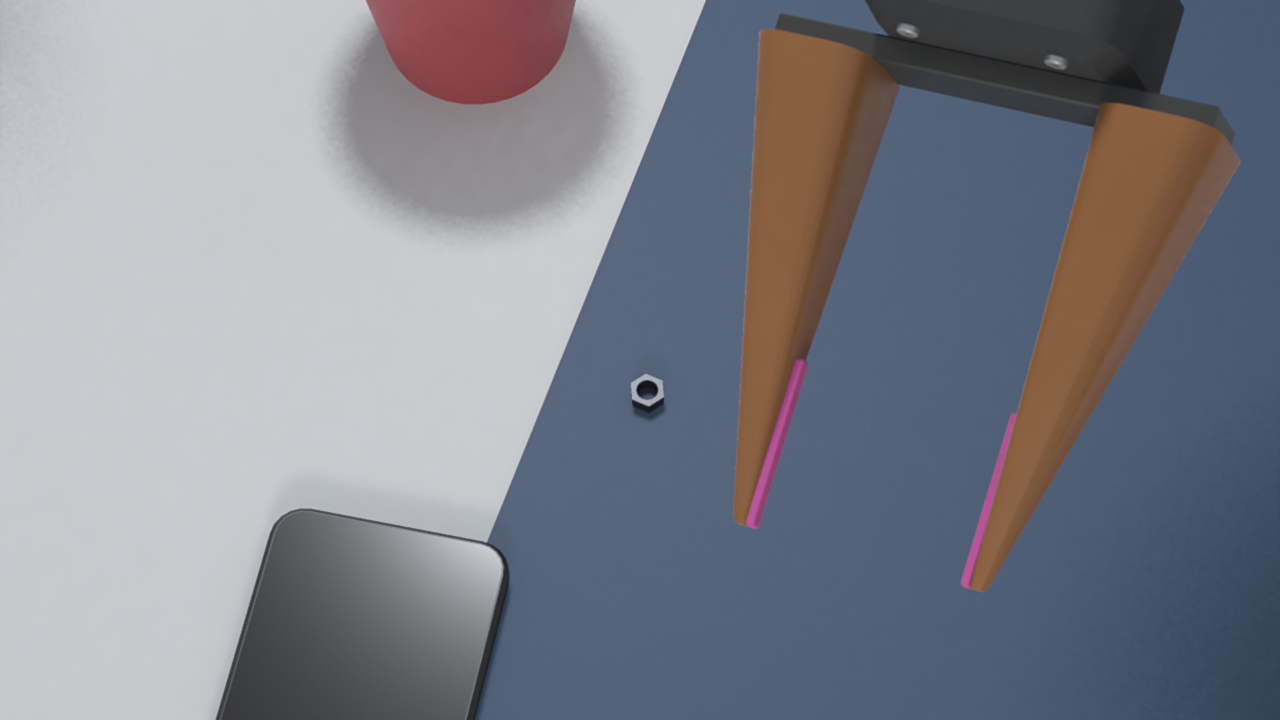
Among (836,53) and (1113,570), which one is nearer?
(836,53)

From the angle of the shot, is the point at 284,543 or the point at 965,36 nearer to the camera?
the point at 965,36

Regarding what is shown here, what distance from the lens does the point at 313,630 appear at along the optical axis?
0.978 m

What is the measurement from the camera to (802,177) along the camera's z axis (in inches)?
28.81

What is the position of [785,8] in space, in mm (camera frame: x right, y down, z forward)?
(47, -114, 1087)

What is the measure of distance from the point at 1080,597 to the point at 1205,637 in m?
0.038

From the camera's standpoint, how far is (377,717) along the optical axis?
0.965 m

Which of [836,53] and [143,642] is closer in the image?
[836,53]

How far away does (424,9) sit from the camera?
3.310 ft

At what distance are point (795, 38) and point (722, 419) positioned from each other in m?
0.297

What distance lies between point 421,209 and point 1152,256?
39.3 centimetres

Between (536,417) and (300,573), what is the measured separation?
0.089m

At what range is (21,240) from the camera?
1051 millimetres

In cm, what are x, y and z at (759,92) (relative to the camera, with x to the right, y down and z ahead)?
(2.6, -5.9, 73.9)

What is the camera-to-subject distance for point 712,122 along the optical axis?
106.7 cm

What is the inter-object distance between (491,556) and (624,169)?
0.144 meters

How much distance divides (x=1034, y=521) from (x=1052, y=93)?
0.987 ft

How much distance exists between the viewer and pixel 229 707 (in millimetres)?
967

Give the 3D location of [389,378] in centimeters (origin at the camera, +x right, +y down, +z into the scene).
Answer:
(-7.7, 0.6, 102.7)

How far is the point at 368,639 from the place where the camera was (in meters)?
0.976

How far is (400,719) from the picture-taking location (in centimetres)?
96.4
